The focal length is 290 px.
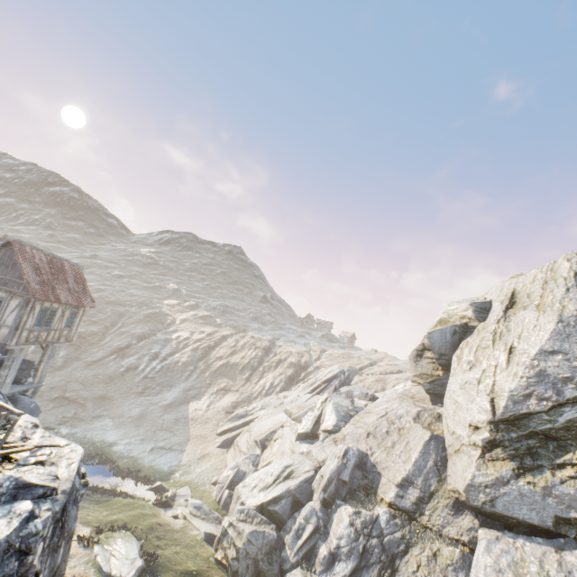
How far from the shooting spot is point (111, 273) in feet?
238

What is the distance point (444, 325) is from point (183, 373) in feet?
119

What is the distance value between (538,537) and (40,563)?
17562 millimetres

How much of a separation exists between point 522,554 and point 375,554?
6.67 metres

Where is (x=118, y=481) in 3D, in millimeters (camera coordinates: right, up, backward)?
(-13585, -15459, -23062)

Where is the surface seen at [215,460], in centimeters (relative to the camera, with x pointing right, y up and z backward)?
(-726, -1698, -2852)

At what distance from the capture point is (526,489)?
41.5 feet

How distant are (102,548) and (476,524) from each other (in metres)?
18.7

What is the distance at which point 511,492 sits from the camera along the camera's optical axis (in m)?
13.0

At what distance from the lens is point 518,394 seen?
45.2 feet

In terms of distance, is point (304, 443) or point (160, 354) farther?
point (160, 354)

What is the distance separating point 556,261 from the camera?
16562 mm

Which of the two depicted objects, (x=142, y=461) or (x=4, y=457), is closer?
(x=4, y=457)

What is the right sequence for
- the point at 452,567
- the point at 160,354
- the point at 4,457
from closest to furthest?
the point at 4,457 → the point at 452,567 → the point at 160,354

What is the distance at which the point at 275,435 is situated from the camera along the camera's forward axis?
94.2 feet

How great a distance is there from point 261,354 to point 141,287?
128ft

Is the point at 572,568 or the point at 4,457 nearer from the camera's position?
the point at 4,457

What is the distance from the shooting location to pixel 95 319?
4912cm

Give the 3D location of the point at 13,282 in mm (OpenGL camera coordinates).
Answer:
(-16319, 347, -17094)

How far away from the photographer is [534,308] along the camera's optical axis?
15.9 m

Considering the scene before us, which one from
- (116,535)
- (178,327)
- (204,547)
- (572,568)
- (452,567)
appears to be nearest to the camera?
(572,568)

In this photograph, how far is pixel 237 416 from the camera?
118 feet

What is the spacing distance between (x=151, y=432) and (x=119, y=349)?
1800 centimetres
